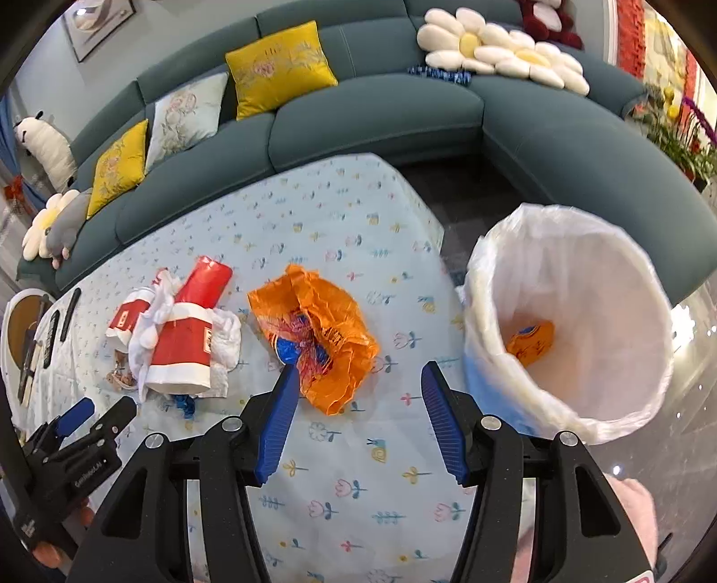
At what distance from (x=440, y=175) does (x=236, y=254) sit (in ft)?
3.217

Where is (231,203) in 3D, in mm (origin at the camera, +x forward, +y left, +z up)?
(431, 227, 173)

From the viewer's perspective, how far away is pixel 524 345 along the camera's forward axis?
365mm

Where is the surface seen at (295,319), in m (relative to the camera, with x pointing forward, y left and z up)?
(0.269, 0.064, -0.018)

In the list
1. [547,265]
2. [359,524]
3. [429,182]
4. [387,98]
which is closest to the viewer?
[359,524]

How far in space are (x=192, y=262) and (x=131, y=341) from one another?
157 mm

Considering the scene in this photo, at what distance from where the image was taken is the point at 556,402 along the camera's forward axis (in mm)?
160

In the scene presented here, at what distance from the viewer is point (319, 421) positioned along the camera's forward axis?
0.711 feet

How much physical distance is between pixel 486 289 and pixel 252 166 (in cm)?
78.8

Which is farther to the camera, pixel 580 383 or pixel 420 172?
pixel 420 172

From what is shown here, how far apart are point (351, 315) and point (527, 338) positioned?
0.290 metres

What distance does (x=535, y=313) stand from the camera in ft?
1.216

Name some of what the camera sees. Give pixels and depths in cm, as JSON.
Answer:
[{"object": "white-lined bin", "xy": [569, 322], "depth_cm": 34.2}, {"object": "orange wrapper", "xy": [531, 341], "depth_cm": 36.6}]

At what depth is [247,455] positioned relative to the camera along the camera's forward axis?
0.219ft

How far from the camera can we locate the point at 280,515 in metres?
0.175

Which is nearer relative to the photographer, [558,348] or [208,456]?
[208,456]

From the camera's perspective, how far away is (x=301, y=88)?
83.1 centimetres

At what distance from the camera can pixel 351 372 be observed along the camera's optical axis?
0.216 meters
